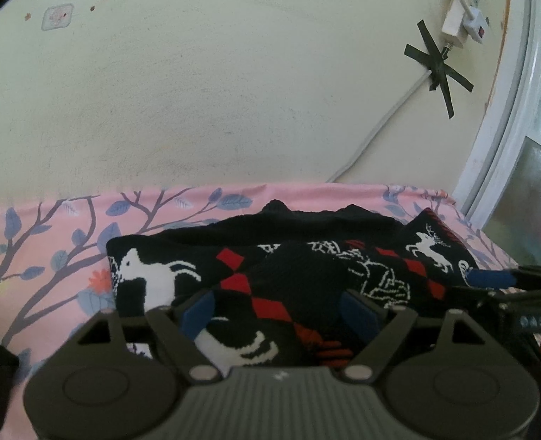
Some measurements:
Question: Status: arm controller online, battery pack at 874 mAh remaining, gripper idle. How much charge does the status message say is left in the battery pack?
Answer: 874 mAh

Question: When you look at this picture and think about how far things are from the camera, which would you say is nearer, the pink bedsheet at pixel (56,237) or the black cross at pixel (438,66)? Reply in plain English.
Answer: Looks like the pink bedsheet.

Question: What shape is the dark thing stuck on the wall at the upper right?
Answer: A cross or X shape

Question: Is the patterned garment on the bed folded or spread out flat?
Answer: Folded

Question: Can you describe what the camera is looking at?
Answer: A dark piece of knitwear or cloth with white and red patterns lies on a bed covered with a leafy printed sheet. Behind it is a plain pale wall, with a dark taped-looking mark and a cable at the upper right. The black gripper reaches in from the bottom of the view.

